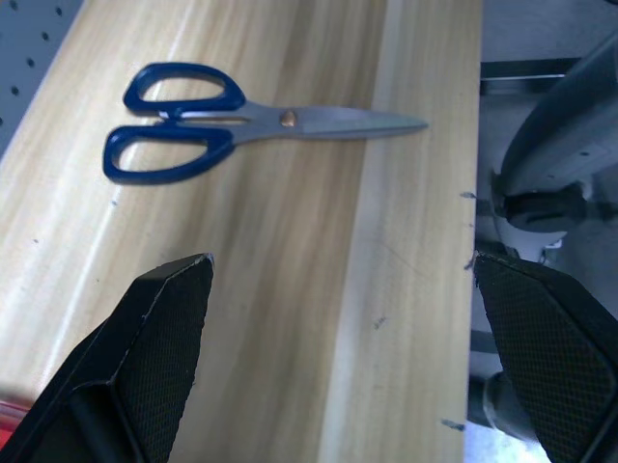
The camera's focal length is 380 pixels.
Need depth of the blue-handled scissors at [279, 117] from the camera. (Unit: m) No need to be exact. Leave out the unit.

0.22

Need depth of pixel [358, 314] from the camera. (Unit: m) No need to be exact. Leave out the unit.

0.18

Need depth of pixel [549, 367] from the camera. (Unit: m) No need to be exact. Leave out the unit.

0.07

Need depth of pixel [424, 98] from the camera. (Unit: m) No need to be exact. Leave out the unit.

0.21

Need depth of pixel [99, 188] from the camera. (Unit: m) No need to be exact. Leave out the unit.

0.22

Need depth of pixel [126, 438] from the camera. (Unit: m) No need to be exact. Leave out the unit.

0.06

